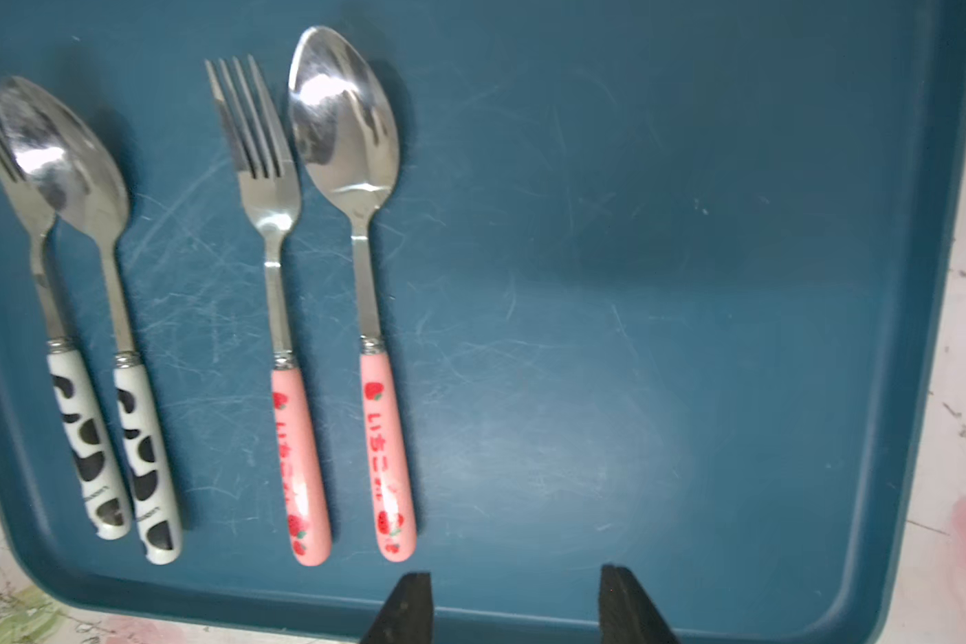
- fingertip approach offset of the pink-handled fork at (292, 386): 9.1 cm
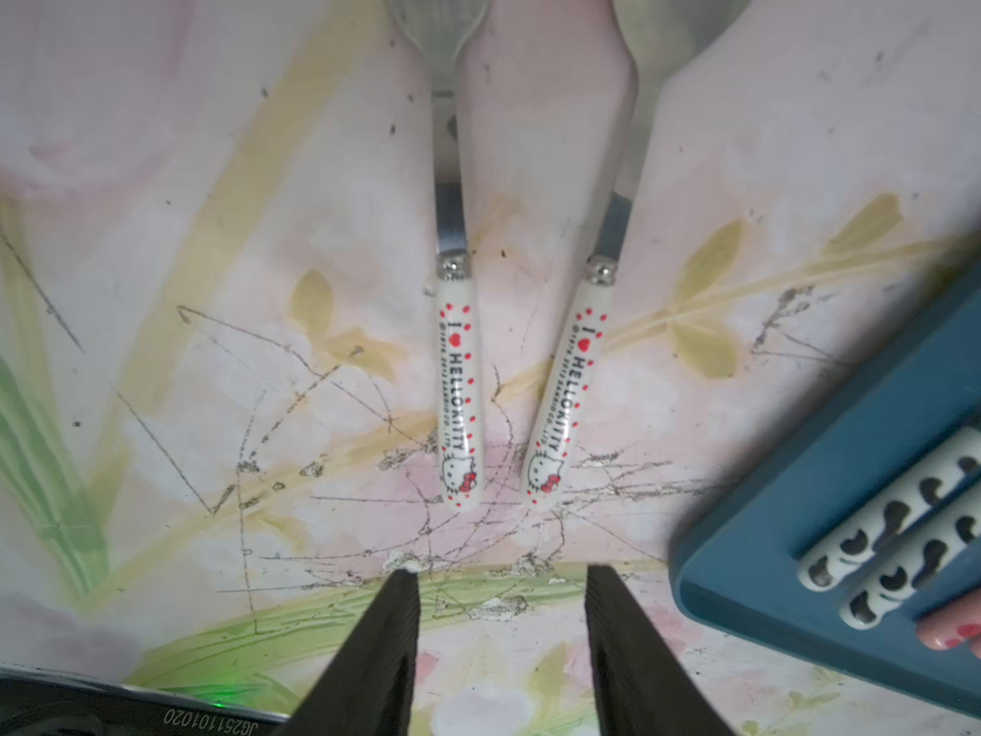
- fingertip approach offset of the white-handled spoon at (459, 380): 4.2 cm
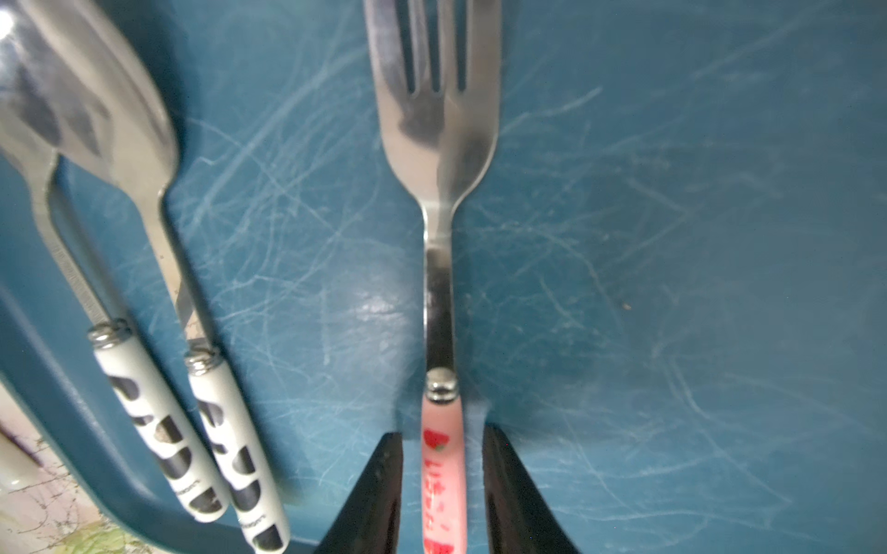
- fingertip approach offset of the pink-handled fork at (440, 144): 0.9 cm
